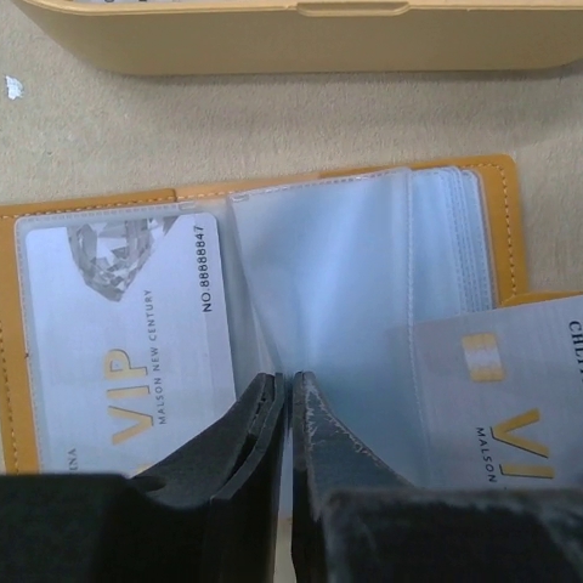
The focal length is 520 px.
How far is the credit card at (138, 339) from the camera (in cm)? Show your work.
Actual span ≈ 5.7 cm
Opposite edges: (29, 351), (227, 330)
Span in the image = √((227 − 29)² + (351 − 330)²) = 199 px
Distance = focal length × actual span ÷ span in the image = 520 × 5.7 ÷ 199 = 14.9 cm
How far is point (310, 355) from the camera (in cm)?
14.9
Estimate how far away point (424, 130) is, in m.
0.159
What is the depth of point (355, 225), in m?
0.148
